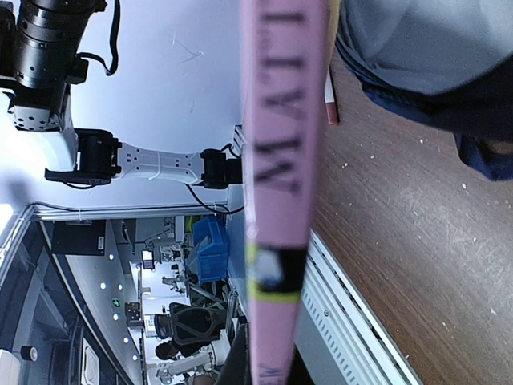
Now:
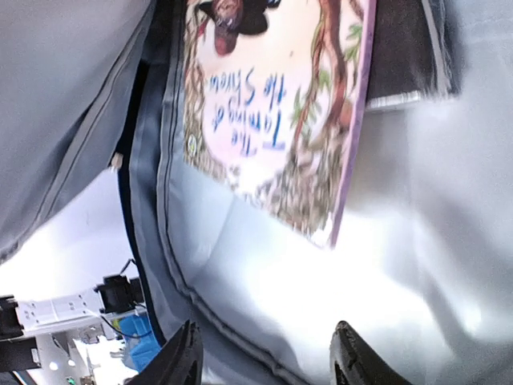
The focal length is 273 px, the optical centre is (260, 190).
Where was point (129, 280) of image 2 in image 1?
[227, 158]
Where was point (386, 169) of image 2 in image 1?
out of view
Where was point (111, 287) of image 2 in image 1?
[212, 159]
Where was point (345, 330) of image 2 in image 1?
on the gripper
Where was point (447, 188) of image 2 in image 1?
out of view
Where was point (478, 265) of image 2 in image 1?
out of view
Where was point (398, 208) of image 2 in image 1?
out of view
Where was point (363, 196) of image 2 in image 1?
out of view
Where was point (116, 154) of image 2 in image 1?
out of view
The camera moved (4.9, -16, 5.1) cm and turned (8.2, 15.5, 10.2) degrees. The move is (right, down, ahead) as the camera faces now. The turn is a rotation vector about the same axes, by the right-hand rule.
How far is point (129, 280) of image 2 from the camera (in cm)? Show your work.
Same point in image 1: (227, 158)
Lens distortion: too large to triangulate
Estimated depth ≈ 54.9 cm
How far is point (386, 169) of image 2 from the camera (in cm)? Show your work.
Same point in image 1: out of view, so can't triangulate
Estimated depth ≈ 10.3 cm
